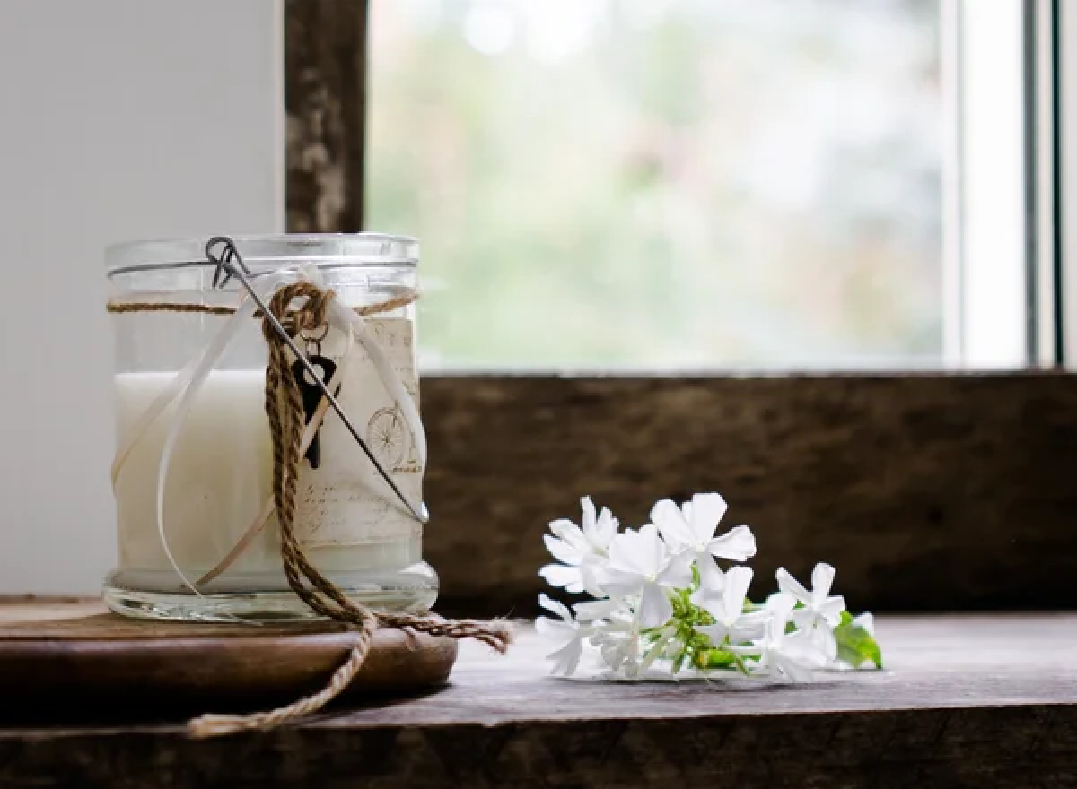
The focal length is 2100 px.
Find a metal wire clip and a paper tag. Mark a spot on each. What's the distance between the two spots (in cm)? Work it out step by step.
Metal wire clip: pixel (243, 278), depth ≈ 63.6 cm
Paper tag: pixel (345, 463), depth ≈ 64.0 cm
Offset in the image plane ≈ 6.4 cm
Depth offset = 64.0 − 63.6 = 0.4 cm
Distance = √(offset in the image plane² + depth offset²) = √(6.4² + 0.4²) = 6.4 cm
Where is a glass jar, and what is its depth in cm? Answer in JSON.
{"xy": [237, 438], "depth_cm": 63.8}
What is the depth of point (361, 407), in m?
0.64
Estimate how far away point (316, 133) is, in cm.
82.5
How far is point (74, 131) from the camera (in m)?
0.80
